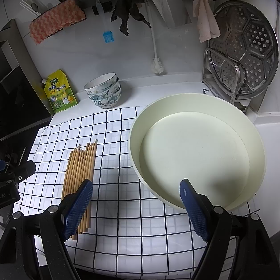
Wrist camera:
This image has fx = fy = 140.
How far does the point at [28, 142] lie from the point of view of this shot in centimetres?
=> 46.2
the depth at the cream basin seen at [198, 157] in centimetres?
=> 27.7
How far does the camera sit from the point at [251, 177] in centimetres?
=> 20.9
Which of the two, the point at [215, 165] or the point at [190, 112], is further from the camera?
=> point at [190, 112]
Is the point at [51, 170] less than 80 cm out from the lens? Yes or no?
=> yes
